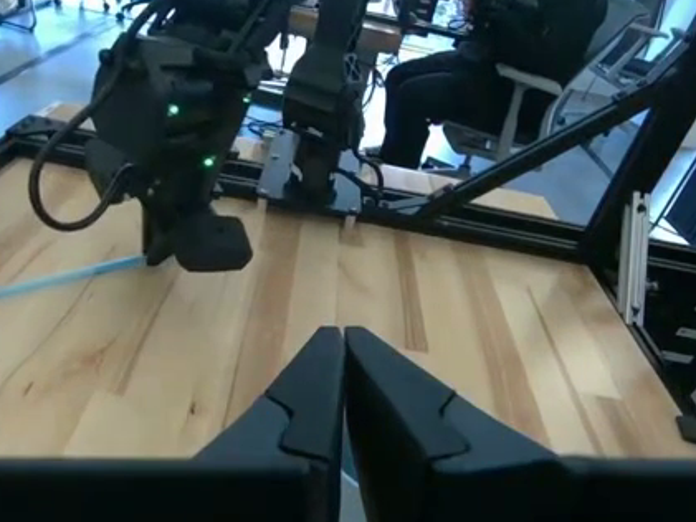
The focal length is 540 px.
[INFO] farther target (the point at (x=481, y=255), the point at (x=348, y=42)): point at (x=481, y=255)
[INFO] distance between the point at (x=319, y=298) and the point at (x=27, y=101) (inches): 117.7
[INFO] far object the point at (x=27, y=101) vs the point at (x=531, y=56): point at (x=27, y=101)
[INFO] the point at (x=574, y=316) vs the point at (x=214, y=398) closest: point at (x=214, y=398)
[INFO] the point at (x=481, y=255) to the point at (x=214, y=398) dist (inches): 15.8
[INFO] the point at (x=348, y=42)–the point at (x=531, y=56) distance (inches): 71.5
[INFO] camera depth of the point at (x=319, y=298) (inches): 21.3
